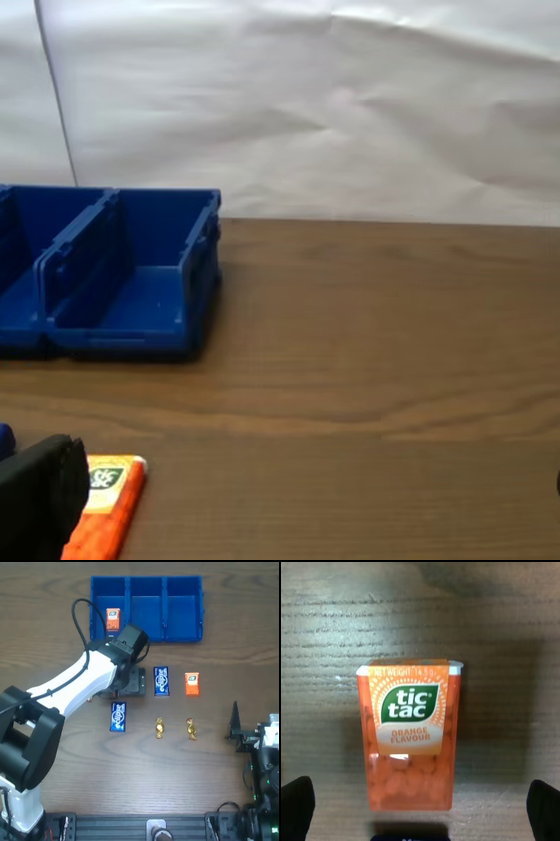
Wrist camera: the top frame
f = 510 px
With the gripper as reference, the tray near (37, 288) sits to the left.
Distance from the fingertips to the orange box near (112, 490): 21 centimeters.
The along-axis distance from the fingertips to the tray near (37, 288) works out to 22 centimeters.
